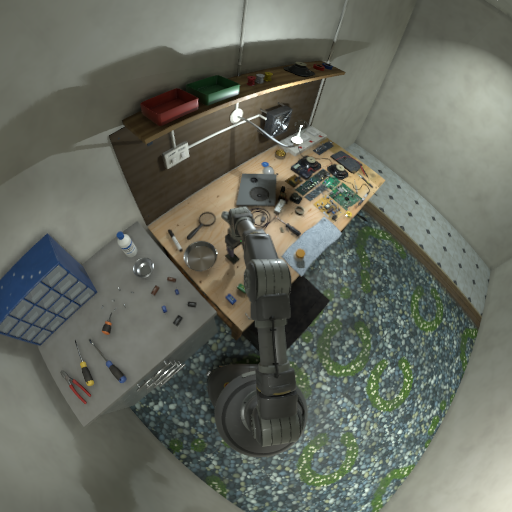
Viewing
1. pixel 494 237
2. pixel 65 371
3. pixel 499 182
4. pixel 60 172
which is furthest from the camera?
pixel 494 237

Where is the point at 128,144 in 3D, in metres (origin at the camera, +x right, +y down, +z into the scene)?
(-0.457, -0.400, 0.728)

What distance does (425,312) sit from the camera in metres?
1.86

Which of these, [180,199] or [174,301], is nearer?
[174,301]

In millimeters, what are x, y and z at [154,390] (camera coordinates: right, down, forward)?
(-695, 920, 1393)

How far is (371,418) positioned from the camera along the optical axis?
4.666 feet

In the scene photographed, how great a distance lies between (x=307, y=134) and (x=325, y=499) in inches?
106.83

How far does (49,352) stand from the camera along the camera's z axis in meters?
0.72

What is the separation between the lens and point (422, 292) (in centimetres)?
195.3

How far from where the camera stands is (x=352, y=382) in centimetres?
155.1

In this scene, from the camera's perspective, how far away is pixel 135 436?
1040 millimetres

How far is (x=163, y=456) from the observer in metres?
1.08

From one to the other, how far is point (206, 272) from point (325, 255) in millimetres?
1247

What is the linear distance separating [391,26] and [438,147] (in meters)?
1.43

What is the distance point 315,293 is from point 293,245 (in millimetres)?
393

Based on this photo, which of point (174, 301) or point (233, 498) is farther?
point (233, 498)

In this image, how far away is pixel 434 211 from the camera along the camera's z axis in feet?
8.18

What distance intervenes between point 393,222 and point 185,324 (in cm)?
231.3

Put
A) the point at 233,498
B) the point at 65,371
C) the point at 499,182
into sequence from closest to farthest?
the point at 65,371 → the point at 233,498 → the point at 499,182

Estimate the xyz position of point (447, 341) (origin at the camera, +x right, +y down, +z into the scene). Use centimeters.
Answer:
(185.3, 82.7, 174.5)

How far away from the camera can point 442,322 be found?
183.0 cm

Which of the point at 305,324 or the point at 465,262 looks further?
the point at 465,262

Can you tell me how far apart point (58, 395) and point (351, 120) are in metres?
3.21
